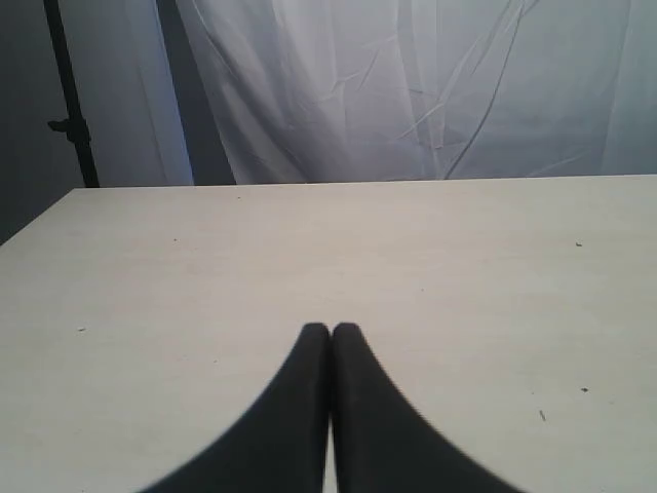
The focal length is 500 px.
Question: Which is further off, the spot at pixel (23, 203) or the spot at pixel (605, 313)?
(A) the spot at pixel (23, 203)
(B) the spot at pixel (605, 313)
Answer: (A) the spot at pixel (23, 203)

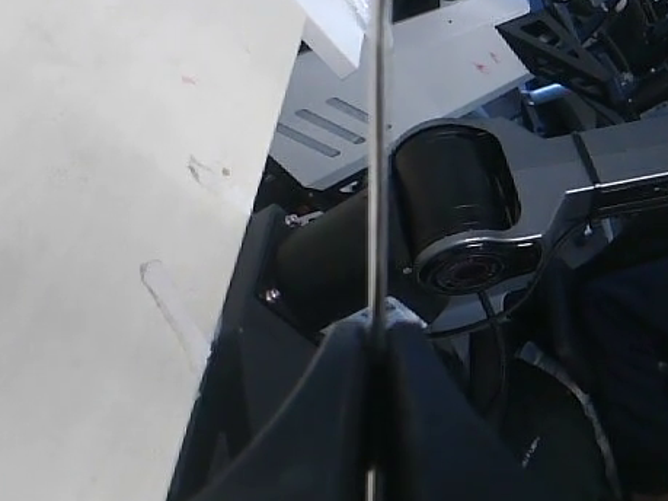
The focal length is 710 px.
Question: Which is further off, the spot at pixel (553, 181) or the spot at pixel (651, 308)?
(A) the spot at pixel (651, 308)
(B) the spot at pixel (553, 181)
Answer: (A) the spot at pixel (651, 308)

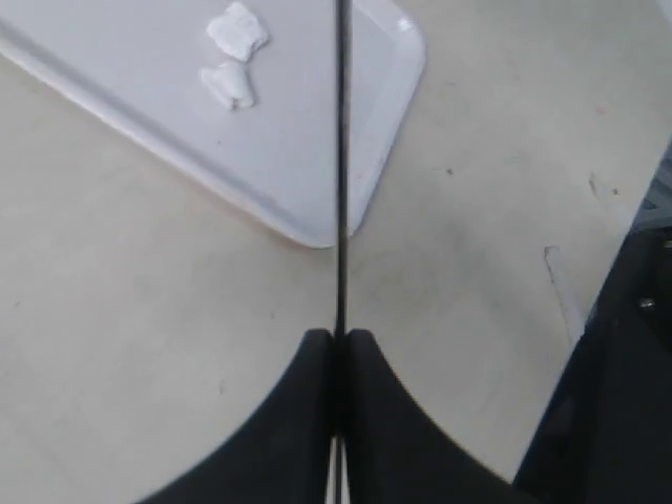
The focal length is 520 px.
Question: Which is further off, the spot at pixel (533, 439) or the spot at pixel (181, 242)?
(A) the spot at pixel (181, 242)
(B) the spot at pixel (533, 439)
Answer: (B) the spot at pixel (533, 439)

